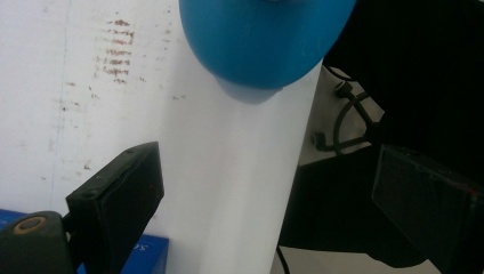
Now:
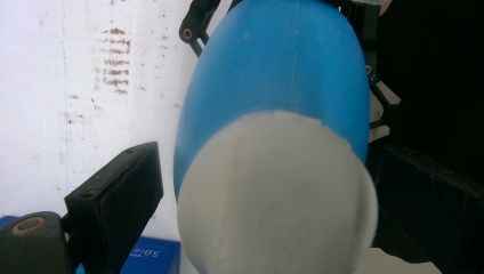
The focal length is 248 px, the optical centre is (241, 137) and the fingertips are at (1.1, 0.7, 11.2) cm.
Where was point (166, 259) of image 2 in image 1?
[153, 254]
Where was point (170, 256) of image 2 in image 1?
[158, 251]
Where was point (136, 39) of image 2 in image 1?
[140, 31]
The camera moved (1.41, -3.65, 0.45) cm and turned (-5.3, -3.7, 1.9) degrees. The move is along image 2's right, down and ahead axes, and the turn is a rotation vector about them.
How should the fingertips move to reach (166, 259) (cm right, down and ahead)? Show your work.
Same point in image 1: (153, 254)
Lens distortion: small
Without the rotation = (153, 254) rotated by (5.3, 3.7, -1.9) degrees = (177, 227)
Disparity in y = 227 - 259 = -32 px
Pixels from centre = 227 - 137 = 90 px
Depth = (focal length * move down - pixels from centre * move ahead) / disparity = (248 * (-3.65) - 90 * 0.45) / (-32) = (-905.2 - 40.5) / (-32) = -945.7 / (-32) = 29.6 cm
Right of the camera: about -9.1 cm
Down from the camera: about 14.7 cm
From the fingertips = (right, down, depth) - fingertips = (-9.1, 14.7, 29.6) - (1.1, 0.7, 11.2) = (-10.2, 14.0, 18.4) cm
If I closed now, would that point be between the fingertips? no
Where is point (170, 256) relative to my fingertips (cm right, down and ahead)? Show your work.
Same point in image 1: (158, 251)
Lens distortion: small
Without the rotation = (158, 251) rotated by (5.3, 3.7, -1.9) degrees = (181, 225)
Disparity in y = 225 - 256 = -31 px
Pixels from centre = 225 - 137 = 88 px
Depth = (focal length * move down - pixels from centre * move ahead) / disparity = (248 * (-3.65) - 88 * 0.45) / (-31) = (-905.2 - 39.6) / (-31) = -944.8 / (-31) = 30.5 cm
Right of the camera: about -8.8 cm
Down from the camera: about 14.8 cm
From the fingertips = (right, down, depth) - fingertips = (-8.8, 14.8, 30.5) - (1.1, 0.7, 11.2) = (-9.9, 14.1, 19.3) cm
If I closed now, would that point be between the fingertips? no
